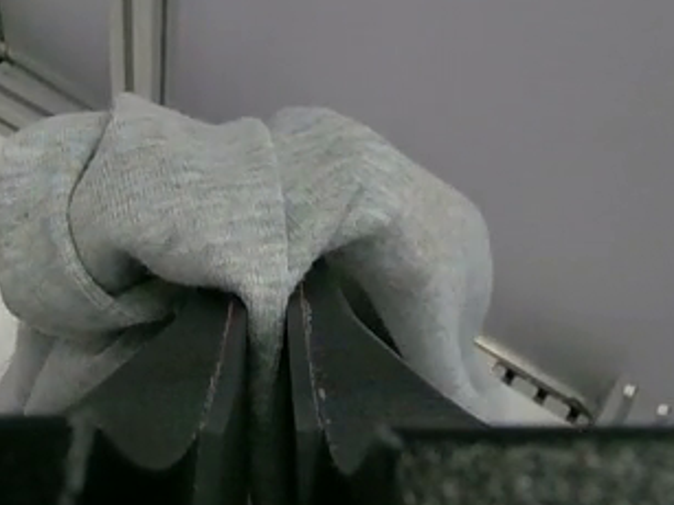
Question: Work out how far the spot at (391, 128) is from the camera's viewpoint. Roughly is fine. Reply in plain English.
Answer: Looks like 71 cm.

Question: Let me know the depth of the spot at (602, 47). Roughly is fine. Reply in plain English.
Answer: Its depth is about 56 cm.

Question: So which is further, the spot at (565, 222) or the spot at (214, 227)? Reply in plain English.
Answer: The spot at (565, 222) is deeper.

